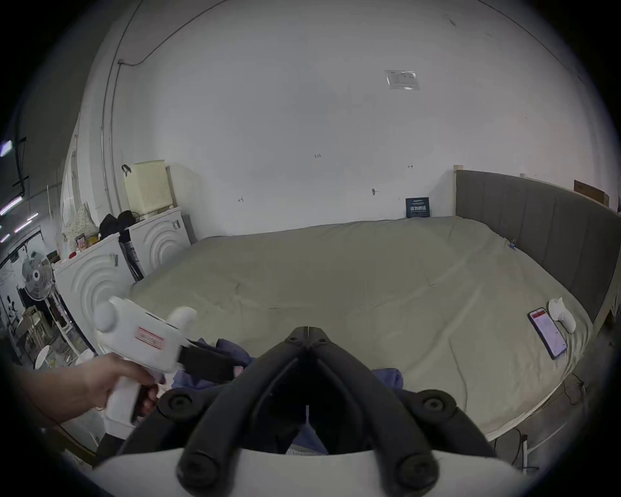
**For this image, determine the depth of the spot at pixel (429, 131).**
~34.8 inches

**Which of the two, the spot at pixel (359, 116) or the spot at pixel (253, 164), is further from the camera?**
the spot at pixel (253, 164)

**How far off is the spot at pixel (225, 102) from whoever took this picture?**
~40.5 inches

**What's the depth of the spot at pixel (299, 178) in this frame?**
~47.0 inches

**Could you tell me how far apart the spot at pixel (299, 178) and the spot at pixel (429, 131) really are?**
~37.7 inches

